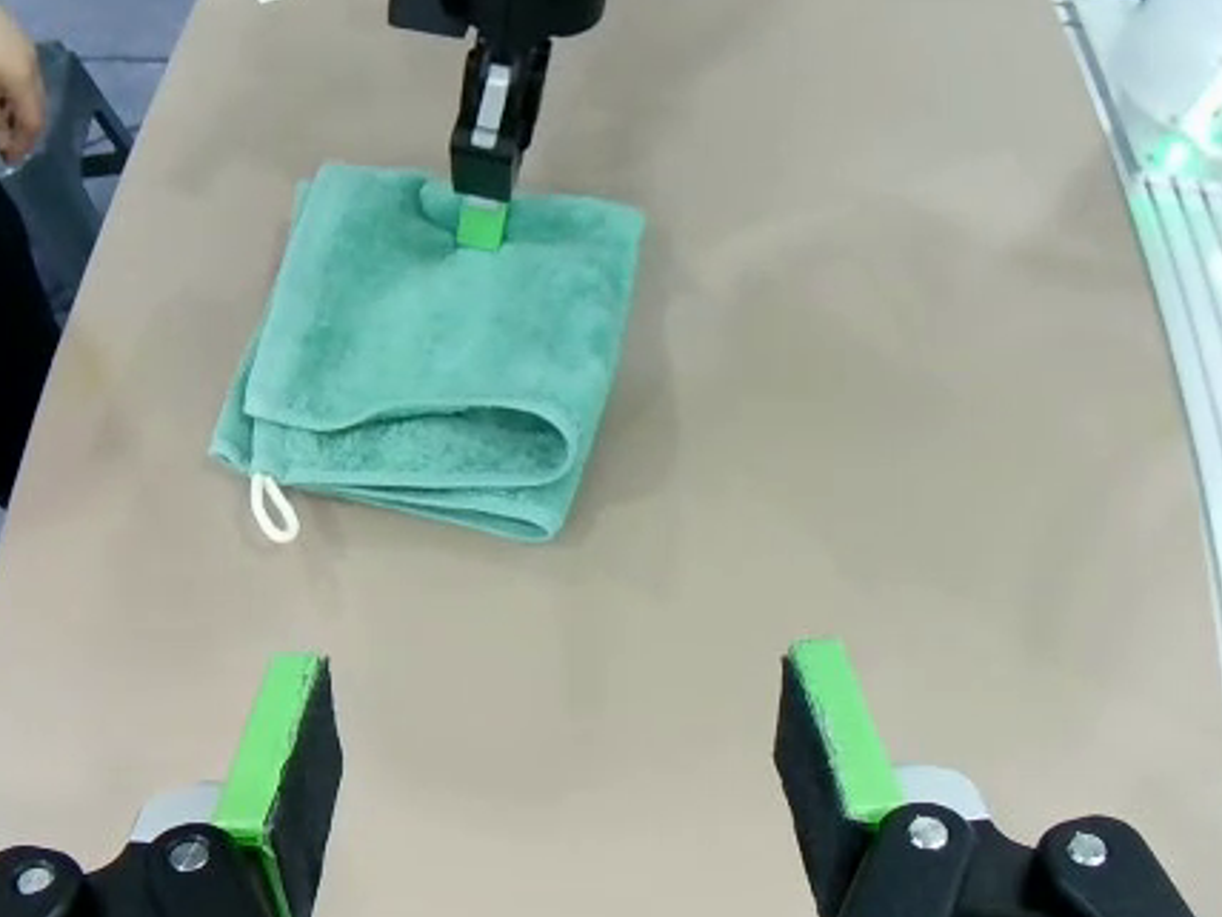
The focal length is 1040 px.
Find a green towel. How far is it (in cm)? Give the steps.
Pixel: (423, 372)
Endpoints: (271, 303), (613, 382)
Size in pixels = √((613 − 271)² + (382 − 303)²) = 351 px
True size ≈ 17.0 cm
Depth = focal length × true size ÷ size in pixels = 1040 × 17.0 ÷ 351 = 50.4 cm
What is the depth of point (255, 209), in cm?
54.9
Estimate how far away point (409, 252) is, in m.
0.51
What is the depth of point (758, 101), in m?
0.59
